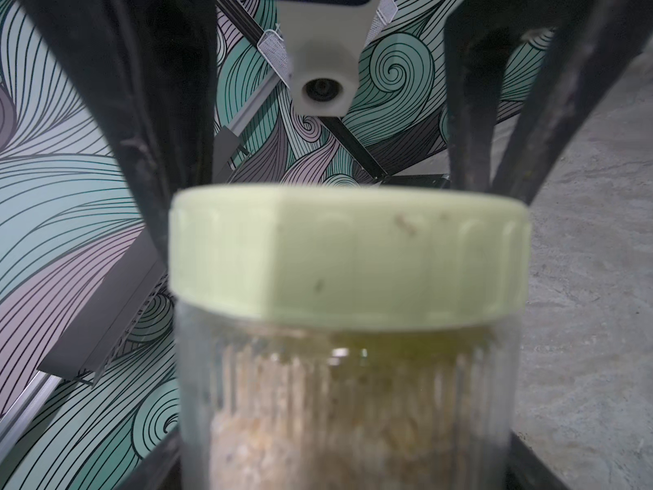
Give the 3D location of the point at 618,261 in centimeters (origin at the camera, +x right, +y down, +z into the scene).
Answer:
(31.5, 1.6, 28.6)

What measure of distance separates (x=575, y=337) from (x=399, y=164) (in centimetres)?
64.1

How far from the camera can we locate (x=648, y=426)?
0.703 feet

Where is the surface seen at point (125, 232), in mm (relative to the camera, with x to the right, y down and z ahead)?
(-351, -19, 494)

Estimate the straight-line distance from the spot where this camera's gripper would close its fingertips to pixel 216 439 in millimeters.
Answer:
48

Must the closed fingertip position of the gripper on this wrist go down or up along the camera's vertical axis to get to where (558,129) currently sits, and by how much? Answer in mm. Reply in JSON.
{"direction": "up", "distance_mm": 77}

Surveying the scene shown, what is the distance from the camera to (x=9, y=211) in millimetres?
419

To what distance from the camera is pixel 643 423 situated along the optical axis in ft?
0.712

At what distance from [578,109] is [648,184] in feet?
1.301

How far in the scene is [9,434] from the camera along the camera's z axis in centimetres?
37.1

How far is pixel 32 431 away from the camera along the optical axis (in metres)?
0.399

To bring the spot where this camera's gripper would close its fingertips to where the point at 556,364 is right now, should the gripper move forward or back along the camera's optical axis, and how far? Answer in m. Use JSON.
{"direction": "forward", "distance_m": 0.185}

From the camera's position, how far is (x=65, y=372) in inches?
12.58

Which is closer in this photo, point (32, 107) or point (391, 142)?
point (32, 107)

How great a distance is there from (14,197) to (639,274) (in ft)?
2.631

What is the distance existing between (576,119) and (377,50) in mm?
673

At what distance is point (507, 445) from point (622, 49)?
8.4cm

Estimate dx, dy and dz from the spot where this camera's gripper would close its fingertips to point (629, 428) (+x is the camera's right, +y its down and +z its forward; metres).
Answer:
(0.253, 0.093, 0.126)

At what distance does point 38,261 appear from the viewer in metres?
0.428

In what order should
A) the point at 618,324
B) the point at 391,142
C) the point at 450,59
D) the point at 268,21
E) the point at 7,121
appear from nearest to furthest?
the point at 450,59, the point at 618,324, the point at 7,121, the point at 268,21, the point at 391,142

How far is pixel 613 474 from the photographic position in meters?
0.214

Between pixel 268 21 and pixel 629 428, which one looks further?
pixel 268 21

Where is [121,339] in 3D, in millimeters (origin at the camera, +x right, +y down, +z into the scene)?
(-261, 114, 357)

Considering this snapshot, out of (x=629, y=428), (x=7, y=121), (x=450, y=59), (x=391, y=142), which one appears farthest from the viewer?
(x=391, y=142)

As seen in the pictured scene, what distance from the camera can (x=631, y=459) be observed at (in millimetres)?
211

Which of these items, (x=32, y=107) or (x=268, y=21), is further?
(x=268, y=21)

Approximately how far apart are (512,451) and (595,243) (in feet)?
1.206
